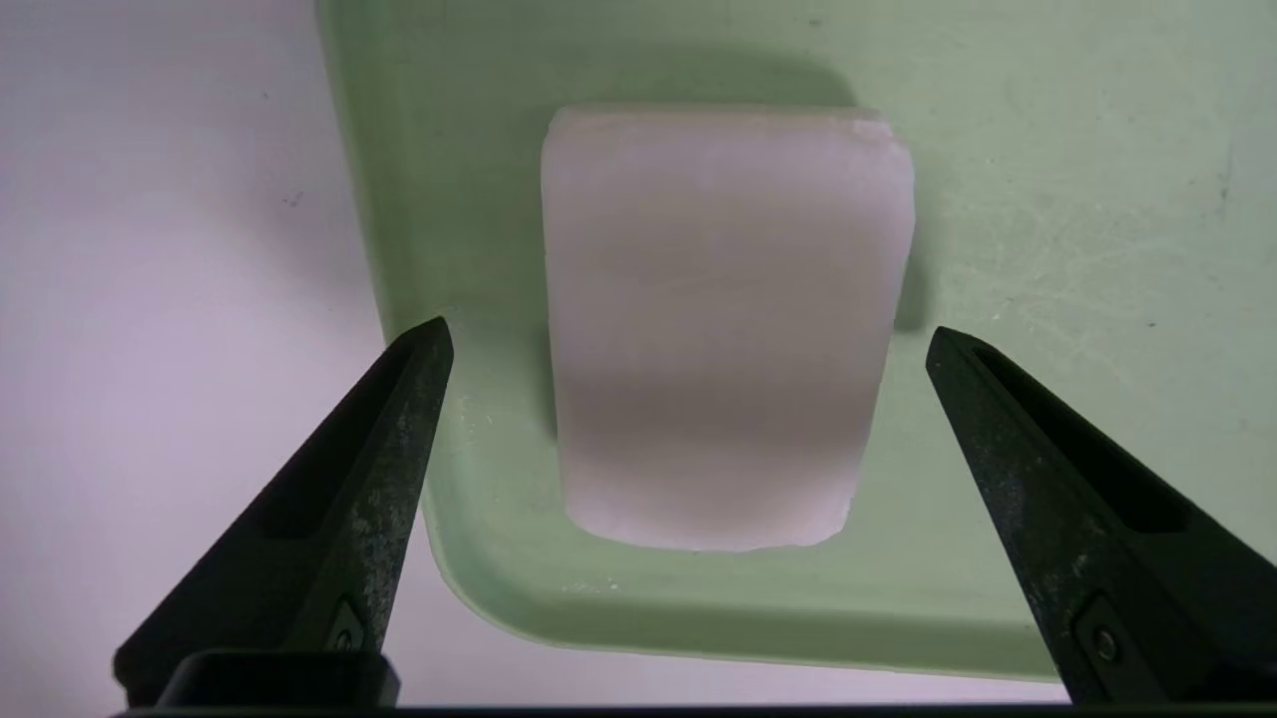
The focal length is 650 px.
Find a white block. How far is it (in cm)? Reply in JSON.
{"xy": [718, 319], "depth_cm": 10.9}
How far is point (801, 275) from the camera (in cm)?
10.4
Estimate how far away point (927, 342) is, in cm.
13.7
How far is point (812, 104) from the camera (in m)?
0.12
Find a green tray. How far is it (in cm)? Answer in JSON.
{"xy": [1098, 199], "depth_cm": 12.0}
